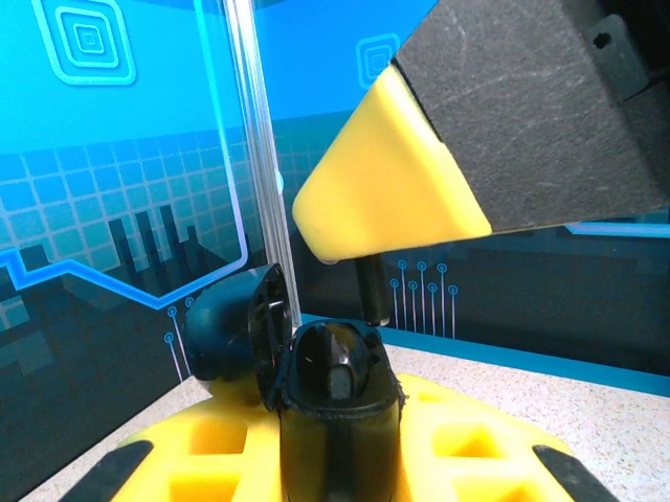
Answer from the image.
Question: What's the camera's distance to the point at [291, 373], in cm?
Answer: I'd estimate 6.8 cm.

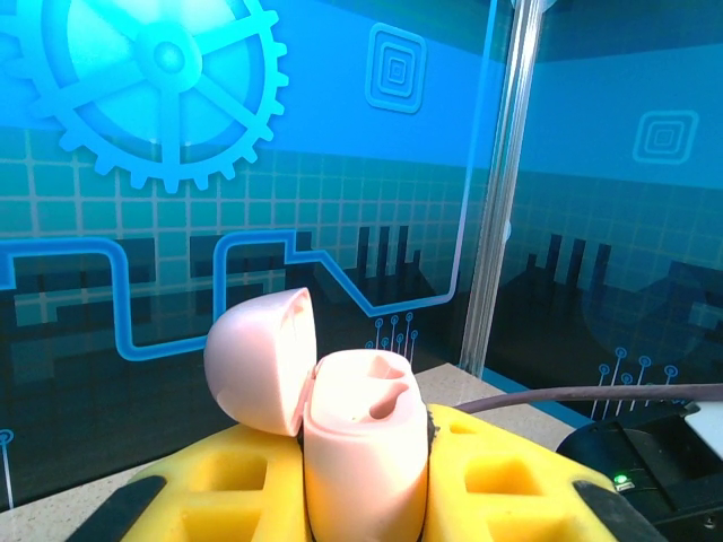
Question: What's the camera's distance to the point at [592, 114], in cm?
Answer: I'd estimate 72.5 cm.

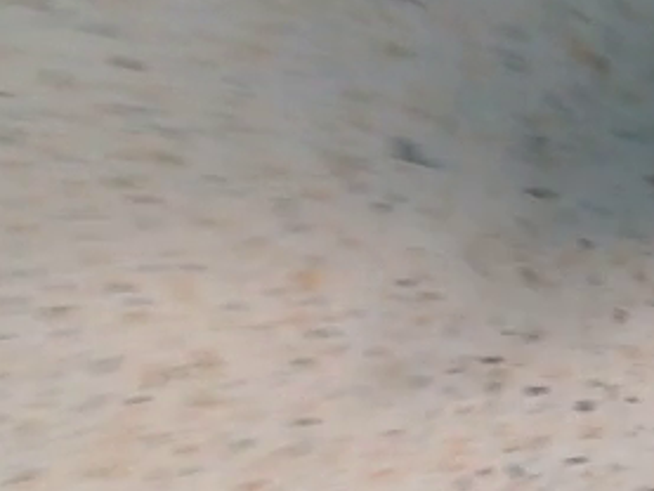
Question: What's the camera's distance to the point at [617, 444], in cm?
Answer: I'd estimate 13.7 cm.

